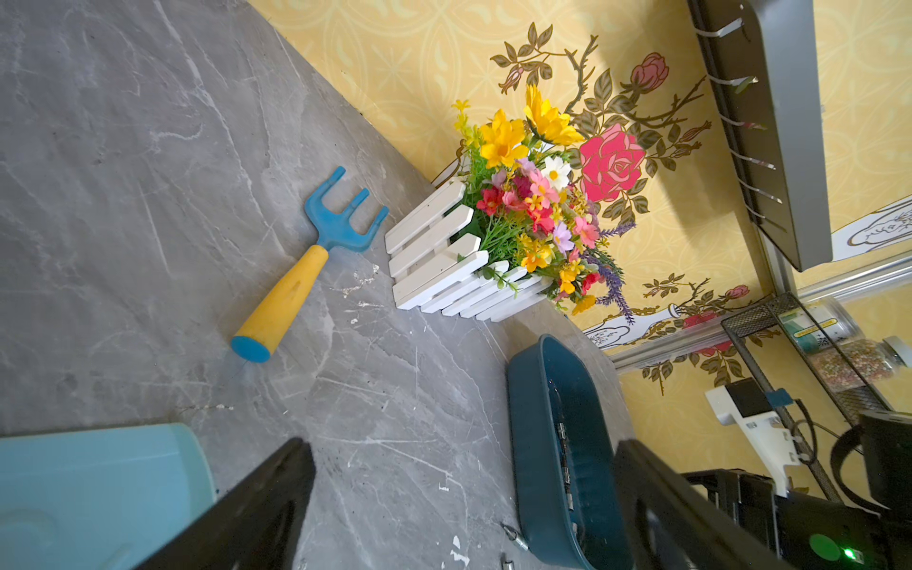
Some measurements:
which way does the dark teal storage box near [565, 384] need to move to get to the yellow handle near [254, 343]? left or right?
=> Left.
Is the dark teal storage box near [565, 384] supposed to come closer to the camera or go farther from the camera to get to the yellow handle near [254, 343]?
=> Closer.
